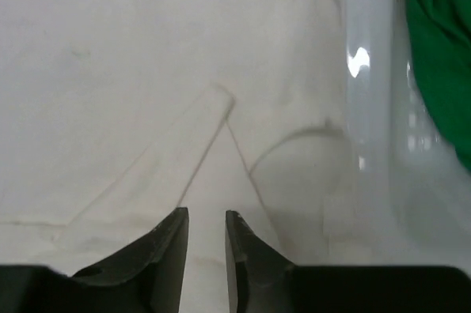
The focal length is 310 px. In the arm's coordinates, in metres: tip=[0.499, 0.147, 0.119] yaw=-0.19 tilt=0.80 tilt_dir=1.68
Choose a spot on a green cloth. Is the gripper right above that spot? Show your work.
Green cloth: at (438, 13)
Where the gripper would land: (248, 188)
Gap right in the image ≈ 0.117 m
Gap up in the image ≈ 0.114 m
Image right, in the arm's axes = (cos(yaw), sin(yaw)) = (cos(-0.19), sin(-0.19)) = (0.982, -0.189)
Image up, in the arm's axes = (-sin(yaw), cos(yaw)) = (0.189, 0.982)
Move = gap right × image right + gap up × image up = 0.117 × (0.982, -0.189) + 0.114 × (0.189, 0.982) = (0.136, 0.090) m
Target = tip + move = (0.499, 0.147) + (0.136, 0.090) = (0.635, 0.237) m
Distance to move = √(0.136² + 0.090²) = 0.163 m
Lined up (within 0.02 m)? 0.163 ≥ 0.02, so no
